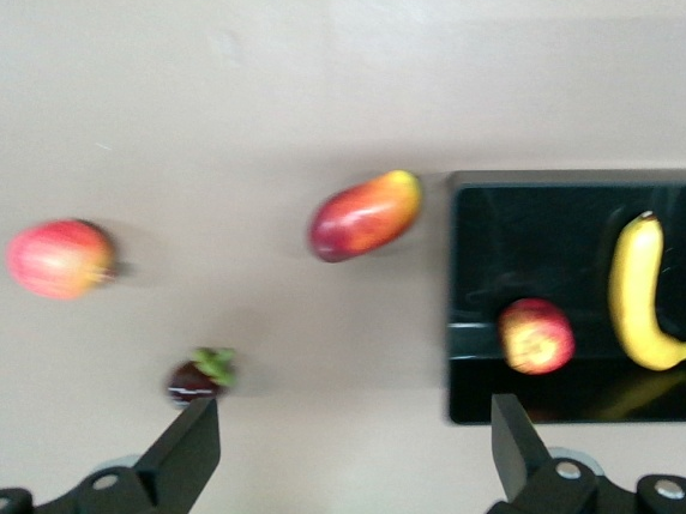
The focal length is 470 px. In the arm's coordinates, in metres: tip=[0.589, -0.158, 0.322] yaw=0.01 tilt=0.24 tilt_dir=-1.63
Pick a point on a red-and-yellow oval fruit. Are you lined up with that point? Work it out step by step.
Red-and-yellow oval fruit: pixel (361, 219)
Spot straight below the gripper: (381, 201)
Error right in the picture ≈ -0.018 m
Error up in the picture ≈ -0.016 m
Picture right, in the arm's axes = (cos(yaw), sin(yaw)) = (cos(0.01), sin(0.01)) = (1.000, 0.010)
Picture up, in the arm's axes = (-sin(yaw), cos(yaw)) = (-0.010, 1.000)
Move = error right × picture right + error up × picture up = -0.018 × (1.000, 0.010) + (-0.016) × (-0.010, 1.000) = (-0.018, -0.016) m
New position = tip + move = (0.589, -0.158) + (-0.018, -0.016) = (0.571, -0.174) m
Distance to move = √((-0.018)² + (-0.016)²) = 0.024 m
Lined up (within 0.02 m)? 0.024 ≥ 0.02, so no
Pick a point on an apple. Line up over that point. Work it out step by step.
Apple: pixel (534, 328)
Spot straight below the gripper: (381, 201)
Error right in the picture ≈ 0.149 m
Error up in the picture ≈ -0.131 m
Picture right, in the arm's axes = (cos(yaw), sin(yaw)) = (cos(0.01), sin(0.01)) = (1.000, 0.010)
Picture up, in the arm's axes = (-sin(yaw), cos(yaw)) = (-0.010, 1.000)
Move = error right × picture right + error up × picture up = 0.149 × (1.000, 0.010) + (-0.131) × (-0.010, 1.000) = (0.150, -0.130) m
New position = tip + move = (0.589, -0.158) + (0.150, -0.130) = (0.739, -0.288) m
Distance to move = √(0.150² + (-0.130)²) = 0.198 m
Already lined up (within 0.02 m)? 0.198 ≥ 0.02, so no
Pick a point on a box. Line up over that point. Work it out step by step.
Box: pixel (534, 233)
Spot straight below the gripper: (381, 201)
Error right in the picture ≈ 0.158 m
Error up in the picture ≈ -0.052 m
Picture right, in the arm's axes = (cos(yaw), sin(yaw)) = (cos(0.01), sin(0.01)) = (1.000, 0.010)
Picture up, in the arm's axes = (-sin(yaw), cos(yaw)) = (-0.010, 1.000)
Move = error right × picture right + error up × picture up = 0.158 × (1.000, 0.010) + (-0.052) × (-0.010, 1.000) = (0.159, -0.050) m
New position = tip + move = (0.589, -0.158) + (0.159, -0.050) = (0.748, -0.208) m
Distance to move = √(0.159² + (-0.050)²) = 0.167 m
Already lined up (within 0.02 m)? 0.167 ≥ 0.02, so no
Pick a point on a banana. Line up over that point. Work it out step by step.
Banana: pixel (656, 351)
Spot straight below the gripper: (381, 201)
Error right in the picture ≈ 0.290 m
Error up in the picture ≈ -0.175 m
Picture right, in the arm's axes = (cos(yaw), sin(yaw)) = (cos(0.01), sin(0.01)) = (1.000, 0.010)
Picture up, in the arm's axes = (-sin(yaw), cos(yaw)) = (-0.010, 1.000)
Move = error right × picture right + error up × picture up = 0.290 × (1.000, 0.010) + (-0.175) × (-0.010, 1.000) = (0.292, -0.172) m
New position = tip + move = (0.589, -0.158) + (0.292, -0.172) = (0.881, -0.330) m
Distance to move = √(0.292² + (-0.172)²) = 0.339 m
Already lined up (within 0.02 m)? 0.339 ≥ 0.02, so no
